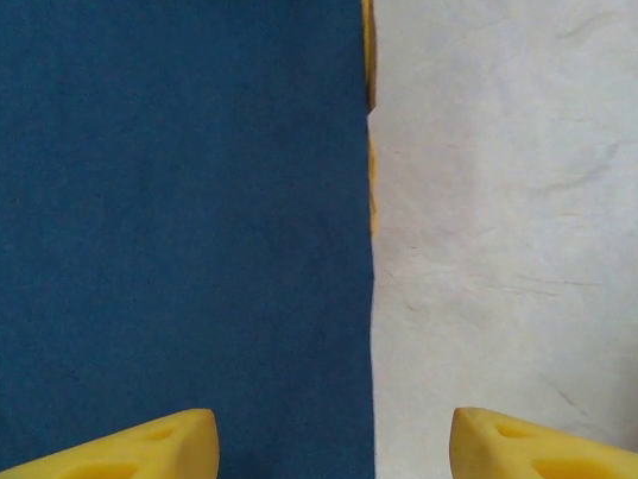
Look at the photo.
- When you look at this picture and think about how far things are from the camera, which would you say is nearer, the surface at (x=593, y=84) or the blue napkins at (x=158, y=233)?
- The blue napkins at (x=158, y=233).
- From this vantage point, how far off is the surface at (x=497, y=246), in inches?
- ~9.3 inches.
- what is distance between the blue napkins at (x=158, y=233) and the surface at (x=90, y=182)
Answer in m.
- ~0.033 meters.
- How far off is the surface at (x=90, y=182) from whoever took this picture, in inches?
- ~7.1 inches.
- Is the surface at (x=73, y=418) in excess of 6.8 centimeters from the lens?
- Yes.
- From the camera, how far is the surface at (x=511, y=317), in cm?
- ~23.1 centimeters.
